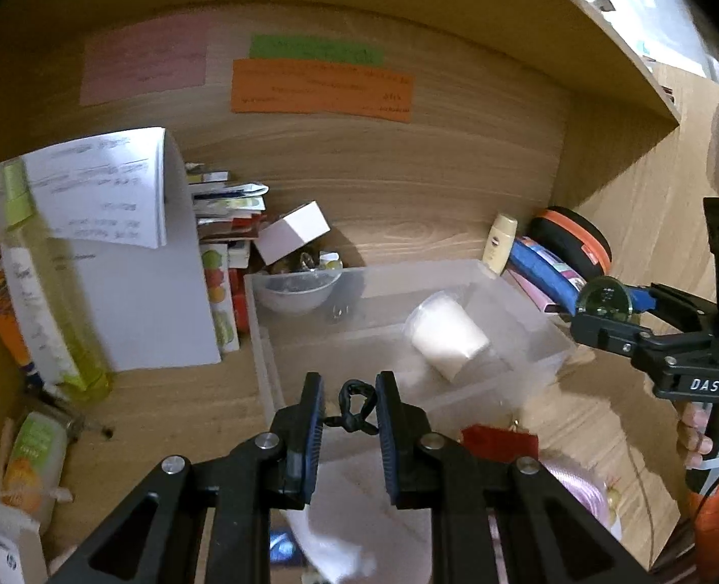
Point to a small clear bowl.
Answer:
[298, 290]

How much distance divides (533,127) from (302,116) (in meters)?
0.36

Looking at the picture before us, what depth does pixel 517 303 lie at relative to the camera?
28.8 cm

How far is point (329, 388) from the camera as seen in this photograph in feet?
0.85

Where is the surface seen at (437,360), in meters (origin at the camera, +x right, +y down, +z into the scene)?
(0.068, 0.060, 0.262)

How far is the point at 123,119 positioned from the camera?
0.708 ft

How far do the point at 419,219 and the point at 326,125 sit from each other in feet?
0.59

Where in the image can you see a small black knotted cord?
(354, 414)

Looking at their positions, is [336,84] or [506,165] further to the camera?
[506,165]

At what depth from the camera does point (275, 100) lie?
0.896ft

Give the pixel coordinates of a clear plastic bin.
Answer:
(263,376)

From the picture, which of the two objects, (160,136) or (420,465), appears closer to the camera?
(420,465)

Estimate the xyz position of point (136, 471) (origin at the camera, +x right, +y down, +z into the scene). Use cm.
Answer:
(-16.4, 13.2, 15.7)

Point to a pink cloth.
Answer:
(575,487)

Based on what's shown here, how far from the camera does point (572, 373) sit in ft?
0.97

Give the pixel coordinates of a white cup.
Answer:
(445, 333)

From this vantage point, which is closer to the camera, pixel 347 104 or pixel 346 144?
pixel 347 104

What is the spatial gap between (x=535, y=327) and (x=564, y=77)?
1.287 feet

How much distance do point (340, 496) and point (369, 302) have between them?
20.7cm

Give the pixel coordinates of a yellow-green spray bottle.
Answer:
[42,300]

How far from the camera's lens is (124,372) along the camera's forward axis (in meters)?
0.23

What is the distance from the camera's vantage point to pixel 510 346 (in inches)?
11.78

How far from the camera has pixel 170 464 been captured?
0.196 feet
